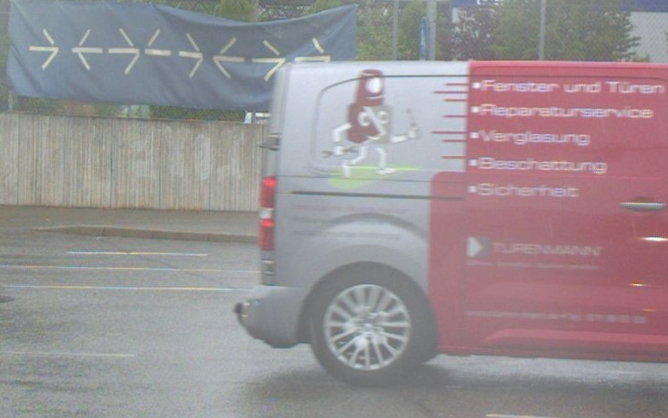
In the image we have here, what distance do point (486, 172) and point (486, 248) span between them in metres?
0.42

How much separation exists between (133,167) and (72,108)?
598 cm

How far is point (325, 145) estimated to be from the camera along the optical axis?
16250 mm

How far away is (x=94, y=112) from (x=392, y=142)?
28.2 meters

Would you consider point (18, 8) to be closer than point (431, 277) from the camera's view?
No

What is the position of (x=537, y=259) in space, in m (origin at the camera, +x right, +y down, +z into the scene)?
(1.11, 0.27, 16.01)

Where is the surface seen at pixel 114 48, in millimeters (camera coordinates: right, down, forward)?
(-3327, -2424, 44050)

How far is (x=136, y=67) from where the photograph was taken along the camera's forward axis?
43787 millimetres

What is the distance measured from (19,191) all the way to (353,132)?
29443 millimetres

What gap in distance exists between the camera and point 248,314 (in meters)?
16.3

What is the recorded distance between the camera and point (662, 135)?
1613 cm

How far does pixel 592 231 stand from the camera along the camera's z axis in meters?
16.0

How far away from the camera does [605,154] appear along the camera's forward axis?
1598cm

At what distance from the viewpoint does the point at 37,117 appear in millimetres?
44938

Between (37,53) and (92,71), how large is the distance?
1.16 m

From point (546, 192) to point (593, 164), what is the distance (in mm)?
298

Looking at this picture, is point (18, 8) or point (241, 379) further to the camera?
point (18, 8)

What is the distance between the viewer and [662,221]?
52.2 ft

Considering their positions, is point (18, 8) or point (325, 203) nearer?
point (325, 203)

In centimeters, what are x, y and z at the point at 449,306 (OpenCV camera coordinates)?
(64, 53, 1609)

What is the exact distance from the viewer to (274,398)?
16.1 metres
